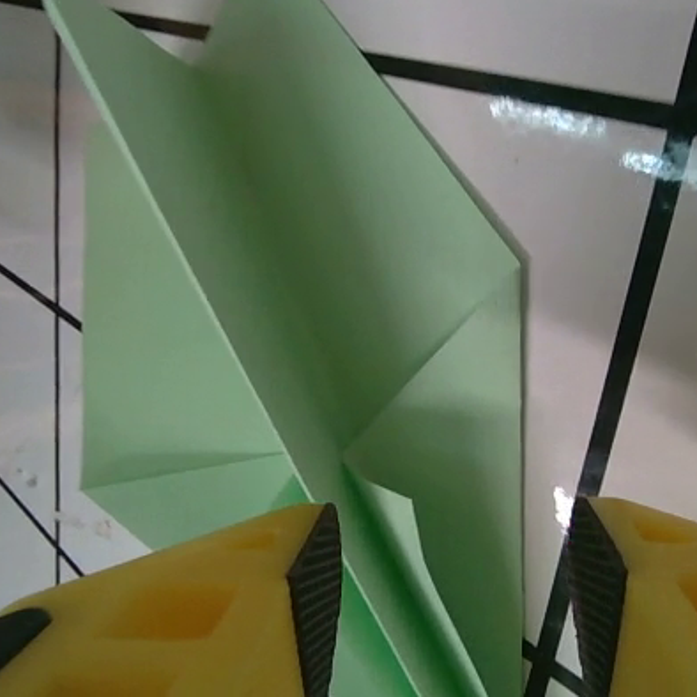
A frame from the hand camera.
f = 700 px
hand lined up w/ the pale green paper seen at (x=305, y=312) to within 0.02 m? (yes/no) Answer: No
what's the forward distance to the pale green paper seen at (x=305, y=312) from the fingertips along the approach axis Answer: 71 mm or so.
